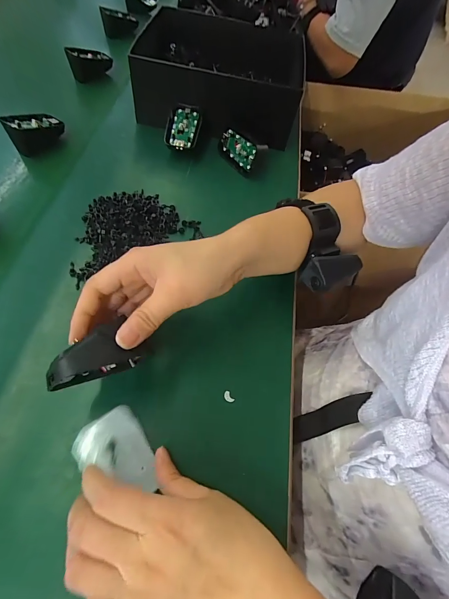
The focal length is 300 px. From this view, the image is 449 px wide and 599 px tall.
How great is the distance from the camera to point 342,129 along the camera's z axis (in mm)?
800

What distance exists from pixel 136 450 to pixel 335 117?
880 millimetres

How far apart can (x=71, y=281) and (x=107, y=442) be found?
16.3 cm

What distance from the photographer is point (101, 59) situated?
0.496 metres

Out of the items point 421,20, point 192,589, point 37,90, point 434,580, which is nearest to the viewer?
point 192,589

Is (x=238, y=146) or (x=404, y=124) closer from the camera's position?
(x=238, y=146)

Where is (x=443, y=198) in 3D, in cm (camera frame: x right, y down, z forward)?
(17.1, -7.9, 23.8)

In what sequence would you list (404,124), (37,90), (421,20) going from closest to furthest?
(421,20)
(404,124)
(37,90)

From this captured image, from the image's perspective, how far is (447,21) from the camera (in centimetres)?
188.6

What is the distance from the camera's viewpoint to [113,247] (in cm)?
32.4

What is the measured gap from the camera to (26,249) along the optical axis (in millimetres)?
341

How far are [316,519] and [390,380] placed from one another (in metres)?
0.150

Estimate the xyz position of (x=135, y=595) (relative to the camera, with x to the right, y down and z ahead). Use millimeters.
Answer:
(-47, 158, 162)

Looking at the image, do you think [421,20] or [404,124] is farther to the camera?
[404,124]

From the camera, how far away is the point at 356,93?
29.64 inches

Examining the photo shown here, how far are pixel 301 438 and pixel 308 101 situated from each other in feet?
2.606

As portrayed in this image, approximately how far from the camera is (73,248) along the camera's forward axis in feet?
1.089

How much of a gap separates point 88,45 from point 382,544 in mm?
1294

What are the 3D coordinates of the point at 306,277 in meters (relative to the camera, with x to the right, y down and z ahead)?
(0.078, -0.021, 0.287)

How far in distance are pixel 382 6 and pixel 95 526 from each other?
889 mm

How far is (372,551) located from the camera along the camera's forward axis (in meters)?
0.243

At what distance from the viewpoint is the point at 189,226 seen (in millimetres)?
363
